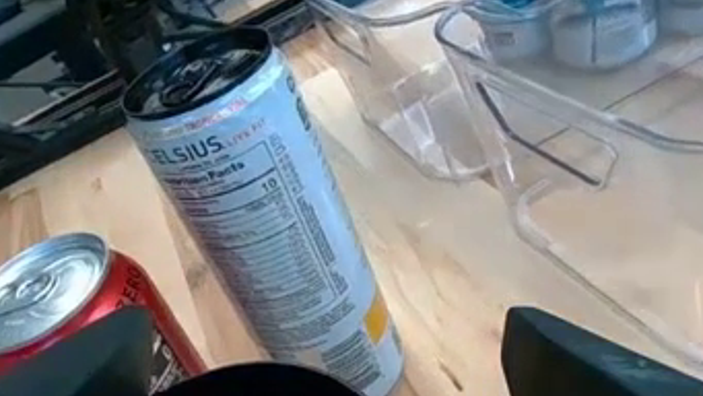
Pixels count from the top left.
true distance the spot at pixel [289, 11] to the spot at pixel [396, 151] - 13.6 inches
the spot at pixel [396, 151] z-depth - 17.4 inches
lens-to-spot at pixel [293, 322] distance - 9.8 inches
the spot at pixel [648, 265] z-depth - 12.0 inches
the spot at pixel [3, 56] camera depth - 40.2 inches
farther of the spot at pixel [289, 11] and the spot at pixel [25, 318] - The spot at pixel [289, 11]
